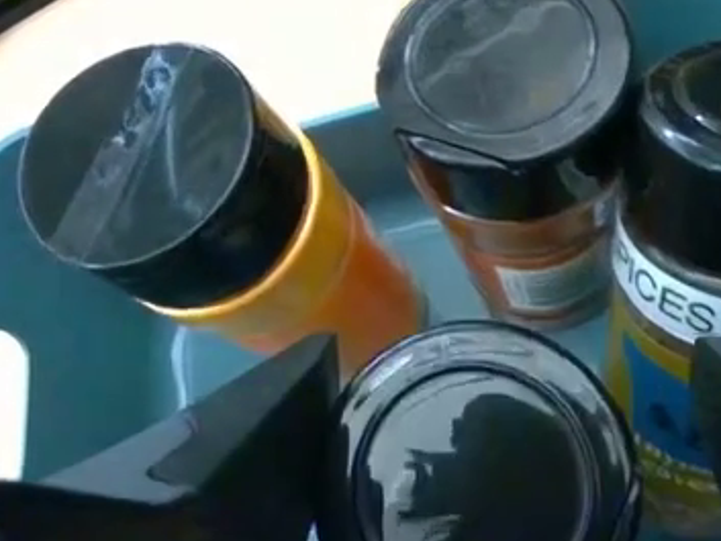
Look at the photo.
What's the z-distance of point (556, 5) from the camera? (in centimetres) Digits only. 10.8
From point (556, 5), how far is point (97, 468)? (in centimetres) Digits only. 9.6
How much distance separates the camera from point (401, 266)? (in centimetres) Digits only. 19.4
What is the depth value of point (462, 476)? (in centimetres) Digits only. 8.3
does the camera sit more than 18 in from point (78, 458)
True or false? false
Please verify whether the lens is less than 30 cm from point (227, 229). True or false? true
